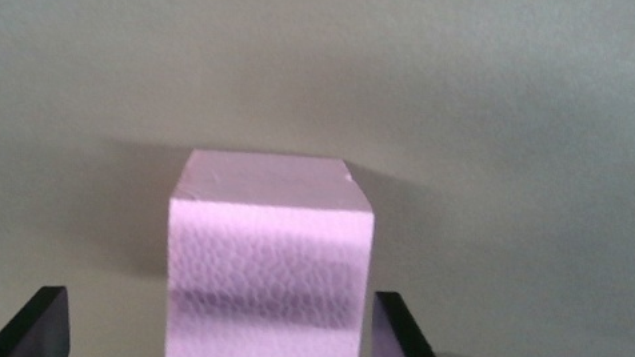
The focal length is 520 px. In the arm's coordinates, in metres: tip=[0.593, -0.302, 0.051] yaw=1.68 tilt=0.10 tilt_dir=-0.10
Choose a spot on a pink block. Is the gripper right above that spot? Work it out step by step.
Pink block: pixel (271, 232)
Spot straight below the gripper: (221, 316)
Gap right in the picture ≈ 0.017 m
Gap up in the picture ≈ 0.032 m
Picture right, in the arm's axes = (cos(yaw), sin(yaw)) = (cos(1.68), sin(1.68)) = (-0.109, 0.994)
Picture up, in the arm's axes = (-sin(yaw), cos(yaw)) = (-0.994, -0.109)
Move = gap right × picture right + gap up × picture up = 0.017 × (-0.109, 0.994) + 0.032 × (-0.994, -0.109) = (-0.034, 0.013) m
Target = tip + move = (0.593, -0.302) + (-0.034, 0.013) = (0.559, -0.289) m
Length of the move = √((-0.034)² + 0.013²) = 0.036 m
Lined up (within 0.02 m)? 0.036 ≥ 0.02, so no
